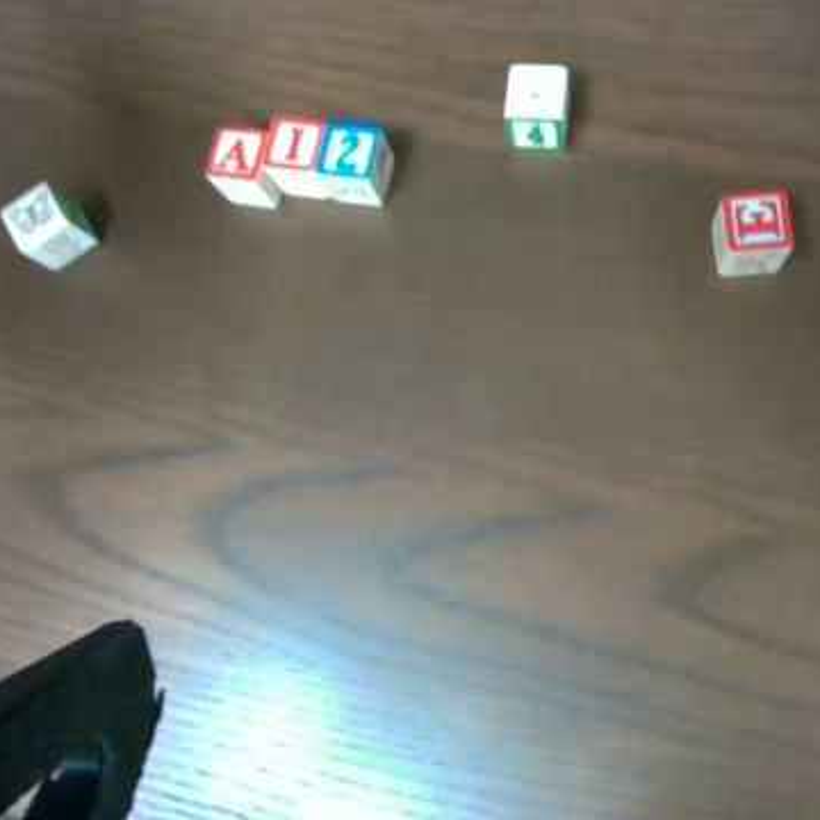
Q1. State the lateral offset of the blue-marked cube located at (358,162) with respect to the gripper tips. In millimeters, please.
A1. Left by 72mm.

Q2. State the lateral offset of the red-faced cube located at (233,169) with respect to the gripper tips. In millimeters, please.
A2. Left by 139mm.

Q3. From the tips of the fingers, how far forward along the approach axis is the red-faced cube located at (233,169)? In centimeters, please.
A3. 32.7cm.

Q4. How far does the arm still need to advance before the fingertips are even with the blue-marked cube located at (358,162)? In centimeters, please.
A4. 32.0cm.

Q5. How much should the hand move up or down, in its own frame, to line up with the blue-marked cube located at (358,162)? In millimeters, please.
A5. Up by 28mm.

